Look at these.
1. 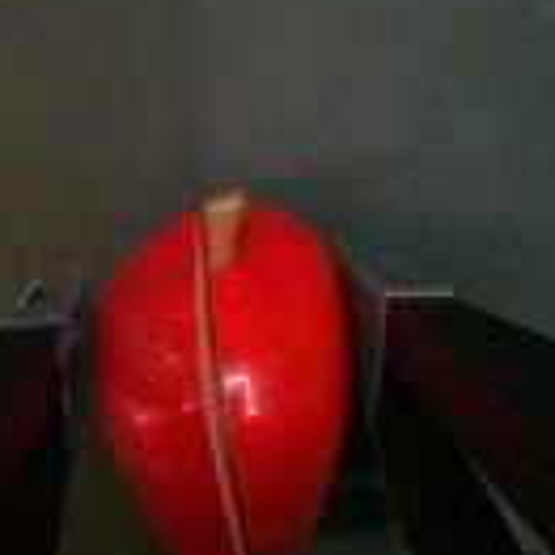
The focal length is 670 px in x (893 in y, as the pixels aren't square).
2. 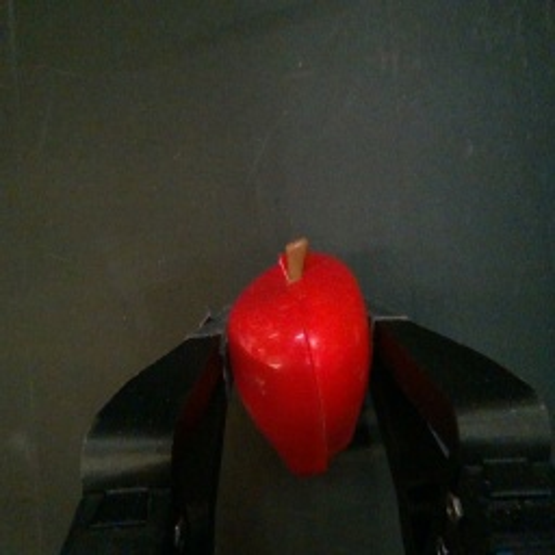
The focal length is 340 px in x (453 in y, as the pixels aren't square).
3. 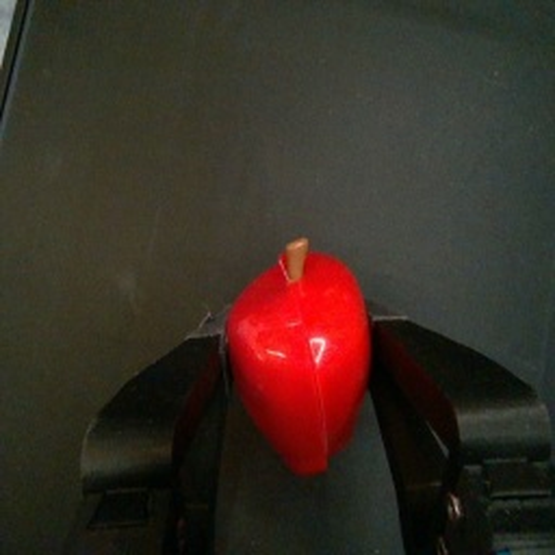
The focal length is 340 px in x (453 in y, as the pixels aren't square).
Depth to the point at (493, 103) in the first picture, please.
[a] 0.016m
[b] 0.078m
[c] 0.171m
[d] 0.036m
[c] 0.171m
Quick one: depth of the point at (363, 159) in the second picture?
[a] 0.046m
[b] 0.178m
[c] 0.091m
[b] 0.178m
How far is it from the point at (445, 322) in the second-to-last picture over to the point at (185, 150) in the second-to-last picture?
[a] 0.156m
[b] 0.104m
[a] 0.156m
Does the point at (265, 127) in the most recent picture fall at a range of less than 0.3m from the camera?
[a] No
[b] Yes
[b] Yes
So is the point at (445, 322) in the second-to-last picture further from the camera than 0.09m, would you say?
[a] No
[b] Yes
[b] Yes
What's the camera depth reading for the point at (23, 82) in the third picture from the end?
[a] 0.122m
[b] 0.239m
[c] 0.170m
[c] 0.170m
